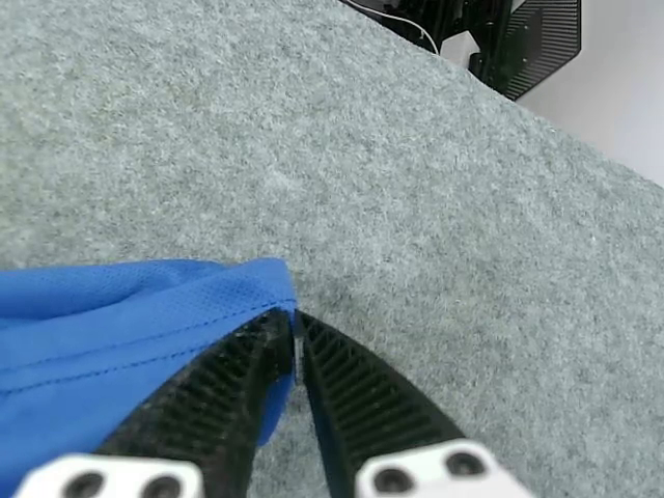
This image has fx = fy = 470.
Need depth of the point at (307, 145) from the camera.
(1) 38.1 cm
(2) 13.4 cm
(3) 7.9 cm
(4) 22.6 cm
4
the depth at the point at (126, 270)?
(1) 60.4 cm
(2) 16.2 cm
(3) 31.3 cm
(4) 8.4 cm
2
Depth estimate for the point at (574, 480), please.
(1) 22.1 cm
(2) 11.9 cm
1
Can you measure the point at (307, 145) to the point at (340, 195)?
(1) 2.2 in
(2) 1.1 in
2
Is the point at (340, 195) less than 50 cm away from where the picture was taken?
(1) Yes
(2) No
1
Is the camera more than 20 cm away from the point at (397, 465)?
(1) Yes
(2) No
2
